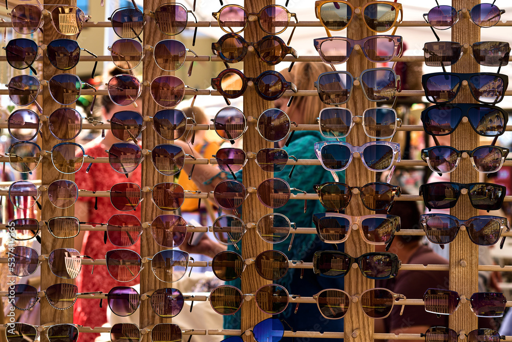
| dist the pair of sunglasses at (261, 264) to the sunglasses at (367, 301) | 0.177 m |
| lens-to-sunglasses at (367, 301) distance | 0.918 m |
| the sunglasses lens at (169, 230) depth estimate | 0.933 m |
